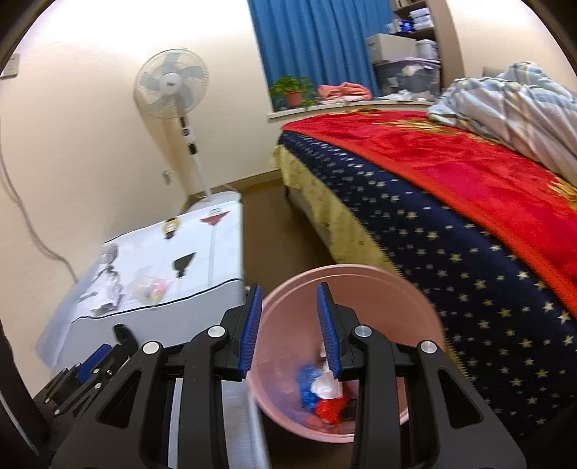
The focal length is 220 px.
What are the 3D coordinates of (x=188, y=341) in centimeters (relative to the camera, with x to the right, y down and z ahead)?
(-13.8, 14.4, 26.1)

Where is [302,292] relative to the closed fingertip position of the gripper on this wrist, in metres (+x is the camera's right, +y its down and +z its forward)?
(0.022, 0.049, 0.206)

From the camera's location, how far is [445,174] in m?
0.235

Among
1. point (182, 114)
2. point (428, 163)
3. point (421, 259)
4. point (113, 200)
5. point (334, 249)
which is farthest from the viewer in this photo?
point (182, 114)

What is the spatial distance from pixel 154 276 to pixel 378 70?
2.656 meters

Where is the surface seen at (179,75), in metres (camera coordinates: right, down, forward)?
(-0.586, -0.867, 0.849)

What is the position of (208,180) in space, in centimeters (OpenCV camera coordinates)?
(-58.9, -42.0, 153.7)

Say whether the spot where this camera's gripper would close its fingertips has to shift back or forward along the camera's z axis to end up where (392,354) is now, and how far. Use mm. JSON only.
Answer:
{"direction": "back", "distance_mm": 66}

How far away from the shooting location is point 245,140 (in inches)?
57.73

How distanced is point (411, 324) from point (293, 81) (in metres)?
1.858

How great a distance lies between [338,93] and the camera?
1481 millimetres

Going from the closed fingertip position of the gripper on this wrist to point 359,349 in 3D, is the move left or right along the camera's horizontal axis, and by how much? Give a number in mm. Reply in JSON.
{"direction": "right", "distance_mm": 25}

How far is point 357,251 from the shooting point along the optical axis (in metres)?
0.419

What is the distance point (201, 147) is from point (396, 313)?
154.7 centimetres

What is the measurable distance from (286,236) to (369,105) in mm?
1303

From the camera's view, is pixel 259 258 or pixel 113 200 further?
pixel 259 258

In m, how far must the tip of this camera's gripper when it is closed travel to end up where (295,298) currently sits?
0.211

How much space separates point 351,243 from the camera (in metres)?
0.439

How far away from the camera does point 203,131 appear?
1345 millimetres

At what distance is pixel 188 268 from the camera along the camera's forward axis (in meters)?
0.397

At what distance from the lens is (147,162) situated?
0.985 meters

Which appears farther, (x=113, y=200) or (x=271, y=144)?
(x=271, y=144)

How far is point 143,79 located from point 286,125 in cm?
88.1

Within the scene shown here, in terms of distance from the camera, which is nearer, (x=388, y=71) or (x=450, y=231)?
(x=450, y=231)

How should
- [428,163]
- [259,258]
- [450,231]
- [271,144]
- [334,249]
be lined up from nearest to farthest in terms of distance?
[450,231] < [428,163] < [334,249] < [259,258] < [271,144]

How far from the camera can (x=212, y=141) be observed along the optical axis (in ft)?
4.597

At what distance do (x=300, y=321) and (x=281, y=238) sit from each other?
74.6cm
